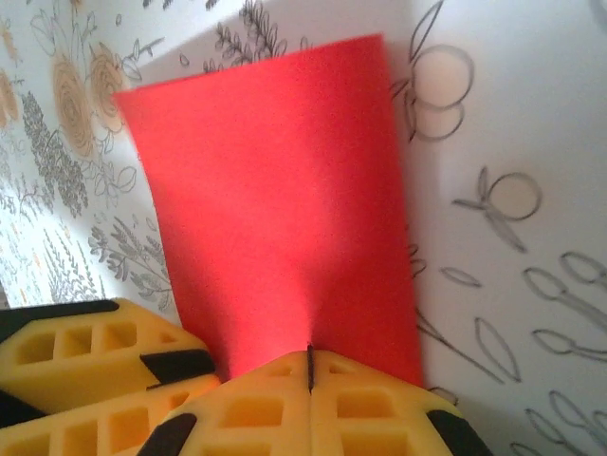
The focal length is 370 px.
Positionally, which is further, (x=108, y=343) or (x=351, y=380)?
(x=108, y=343)

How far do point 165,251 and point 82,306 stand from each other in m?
0.03

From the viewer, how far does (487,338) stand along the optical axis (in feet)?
0.20

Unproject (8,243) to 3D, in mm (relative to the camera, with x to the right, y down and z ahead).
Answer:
(-325, 17, 399)

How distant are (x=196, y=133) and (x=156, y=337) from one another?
0.232ft

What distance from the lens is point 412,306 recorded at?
69 millimetres

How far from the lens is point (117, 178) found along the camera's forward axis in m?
0.15

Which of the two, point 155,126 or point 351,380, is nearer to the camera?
point 351,380

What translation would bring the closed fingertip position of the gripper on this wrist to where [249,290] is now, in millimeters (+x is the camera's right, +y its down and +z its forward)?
(-17, -18, 11)

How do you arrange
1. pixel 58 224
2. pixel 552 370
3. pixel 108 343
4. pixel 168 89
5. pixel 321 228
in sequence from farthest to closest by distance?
pixel 58 224
pixel 108 343
pixel 168 89
pixel 321 228
pixel 552 370

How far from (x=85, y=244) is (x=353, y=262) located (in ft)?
0.60

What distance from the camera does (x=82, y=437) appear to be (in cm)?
9.8

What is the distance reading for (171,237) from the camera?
12.8 cm

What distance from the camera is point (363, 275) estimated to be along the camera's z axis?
74 millimetres

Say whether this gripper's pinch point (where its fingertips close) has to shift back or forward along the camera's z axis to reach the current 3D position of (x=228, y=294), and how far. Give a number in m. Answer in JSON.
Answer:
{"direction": "forward", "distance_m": 0.020}

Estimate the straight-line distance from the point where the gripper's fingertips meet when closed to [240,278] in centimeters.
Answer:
3.2

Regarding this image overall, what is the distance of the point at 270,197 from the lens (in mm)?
86

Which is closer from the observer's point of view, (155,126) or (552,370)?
(552,370)

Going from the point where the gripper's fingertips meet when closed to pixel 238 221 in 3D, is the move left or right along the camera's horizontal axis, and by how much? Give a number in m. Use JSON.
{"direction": "left", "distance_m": 0.019}

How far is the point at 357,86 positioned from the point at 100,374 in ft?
0.37

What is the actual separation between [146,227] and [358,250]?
99mm

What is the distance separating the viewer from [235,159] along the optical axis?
90mm

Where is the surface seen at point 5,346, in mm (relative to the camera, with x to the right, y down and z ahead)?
(-89, 35, 109)

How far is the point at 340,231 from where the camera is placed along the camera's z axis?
74mm

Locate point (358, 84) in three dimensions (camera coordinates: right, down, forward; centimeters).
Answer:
(0.9, -2.4, 6.1)

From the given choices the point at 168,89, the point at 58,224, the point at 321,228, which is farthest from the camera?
the point at 58,224
